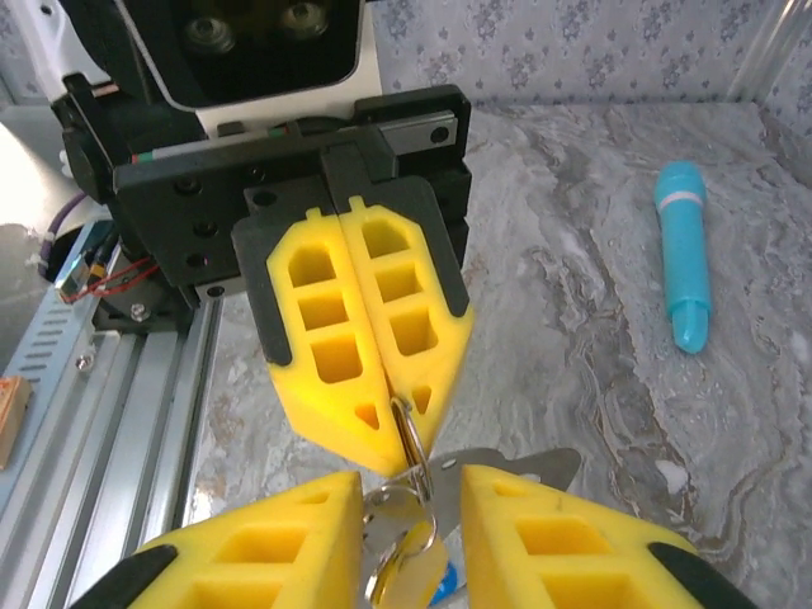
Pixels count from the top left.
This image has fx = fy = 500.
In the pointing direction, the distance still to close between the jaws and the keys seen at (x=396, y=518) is 9mm.
